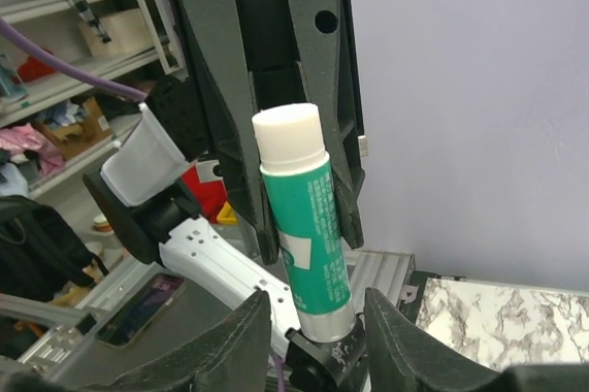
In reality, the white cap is 1.6 centimeters wide.
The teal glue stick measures 1.7 centimeters across.
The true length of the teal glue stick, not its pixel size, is 7.0 centimeters.
